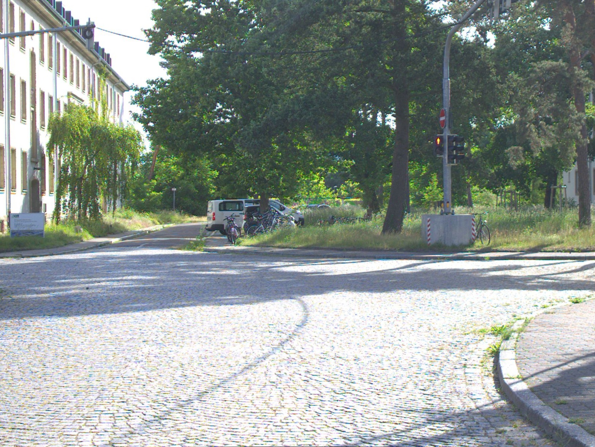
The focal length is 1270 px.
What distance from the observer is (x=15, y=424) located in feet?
29.4

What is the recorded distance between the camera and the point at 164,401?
9850 mm

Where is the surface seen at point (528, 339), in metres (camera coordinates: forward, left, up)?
(13.70, -2.48, -1.23)

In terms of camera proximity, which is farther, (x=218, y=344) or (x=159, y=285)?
(x=159, y=285)

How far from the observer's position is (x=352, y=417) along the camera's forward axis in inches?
368

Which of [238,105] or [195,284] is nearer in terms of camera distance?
[195,284]

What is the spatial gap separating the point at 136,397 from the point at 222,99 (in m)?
45.9

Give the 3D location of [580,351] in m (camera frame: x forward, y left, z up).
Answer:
(12.61, -2.79, -1.26)

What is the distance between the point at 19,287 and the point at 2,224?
1257 inches

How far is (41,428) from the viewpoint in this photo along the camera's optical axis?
8.79 m

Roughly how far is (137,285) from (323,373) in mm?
12290

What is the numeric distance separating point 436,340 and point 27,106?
49233 millimetres

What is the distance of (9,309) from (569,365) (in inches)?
399

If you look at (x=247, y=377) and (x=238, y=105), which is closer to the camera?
(x=247, y=377)

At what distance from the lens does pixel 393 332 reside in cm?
1539

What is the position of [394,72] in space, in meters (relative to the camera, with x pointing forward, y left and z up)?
(42.81, -3.27, 5.04)

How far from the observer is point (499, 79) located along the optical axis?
40501mm

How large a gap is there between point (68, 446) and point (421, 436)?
2385mm

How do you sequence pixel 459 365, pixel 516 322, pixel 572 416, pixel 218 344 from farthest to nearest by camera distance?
pixel 516 322 > pixel 218 344 > pixel 459 365 > pixel 572 416

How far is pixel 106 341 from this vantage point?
1421 centimetres

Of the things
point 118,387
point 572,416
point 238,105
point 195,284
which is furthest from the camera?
point 238,105

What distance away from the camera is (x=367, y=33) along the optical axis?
4381cm

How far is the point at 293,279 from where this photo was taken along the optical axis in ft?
82.8
